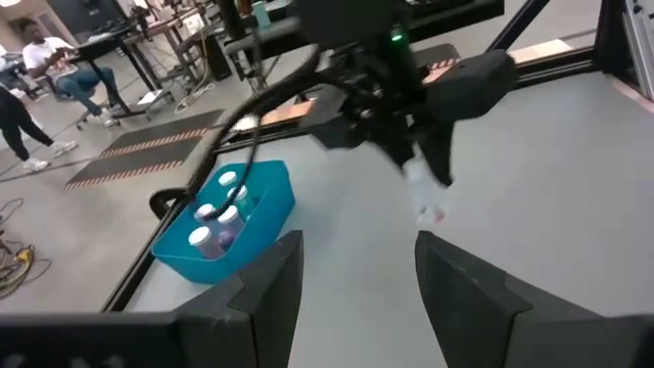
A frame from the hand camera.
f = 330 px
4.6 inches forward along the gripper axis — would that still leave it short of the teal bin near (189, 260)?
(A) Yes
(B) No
(A) Yes
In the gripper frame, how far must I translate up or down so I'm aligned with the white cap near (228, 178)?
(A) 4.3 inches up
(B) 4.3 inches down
(B) 4.3 inches down
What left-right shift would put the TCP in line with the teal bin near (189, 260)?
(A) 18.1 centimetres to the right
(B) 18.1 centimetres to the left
(B) 18.1 centimetres to the left
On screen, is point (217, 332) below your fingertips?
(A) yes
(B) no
(A) yes
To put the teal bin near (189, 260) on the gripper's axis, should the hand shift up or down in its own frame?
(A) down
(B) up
(A) down
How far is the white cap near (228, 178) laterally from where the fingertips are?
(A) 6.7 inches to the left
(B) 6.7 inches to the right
(A) 6.7 inches to the left
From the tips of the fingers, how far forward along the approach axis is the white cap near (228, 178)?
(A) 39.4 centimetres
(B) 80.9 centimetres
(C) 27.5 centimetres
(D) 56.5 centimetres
(A) 39.4 centimetres
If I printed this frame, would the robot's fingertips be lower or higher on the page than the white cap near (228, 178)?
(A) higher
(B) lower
(B) lower
